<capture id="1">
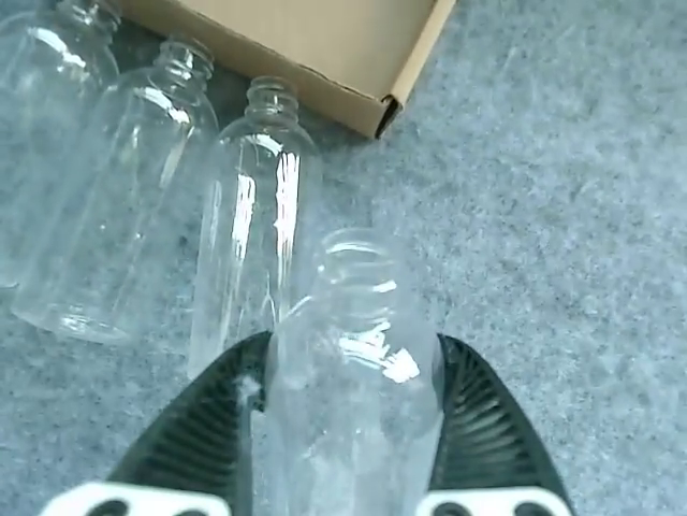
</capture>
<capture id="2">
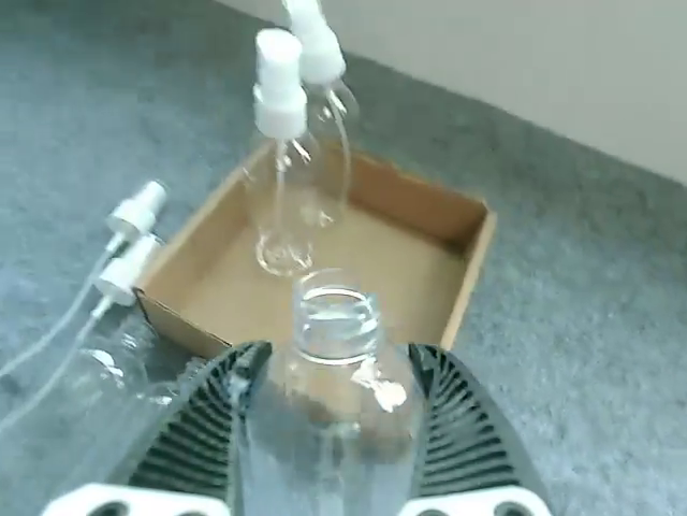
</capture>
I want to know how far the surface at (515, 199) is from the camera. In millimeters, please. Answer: 365 millimeters.
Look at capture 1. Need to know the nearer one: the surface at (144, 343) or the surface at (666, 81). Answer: The surface at (144, 343).
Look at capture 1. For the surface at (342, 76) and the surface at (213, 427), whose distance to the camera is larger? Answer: The surface at (342, 76).
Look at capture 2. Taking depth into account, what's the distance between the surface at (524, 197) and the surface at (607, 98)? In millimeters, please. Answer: 106 millimeters.
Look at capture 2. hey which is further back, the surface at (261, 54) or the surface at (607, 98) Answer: The surface at (607, 98).
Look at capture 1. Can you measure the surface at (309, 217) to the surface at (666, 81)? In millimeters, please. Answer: 172 millimeters.
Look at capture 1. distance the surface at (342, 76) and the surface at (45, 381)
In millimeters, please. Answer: 164 millimeters.
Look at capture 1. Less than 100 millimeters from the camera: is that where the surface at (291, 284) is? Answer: No.
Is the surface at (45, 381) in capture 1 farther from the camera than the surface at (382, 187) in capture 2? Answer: No.
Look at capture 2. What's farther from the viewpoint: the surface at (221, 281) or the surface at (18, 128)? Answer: The surface at (18, 128).
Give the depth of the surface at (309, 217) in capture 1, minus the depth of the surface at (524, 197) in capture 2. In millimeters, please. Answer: -172 millimeters.
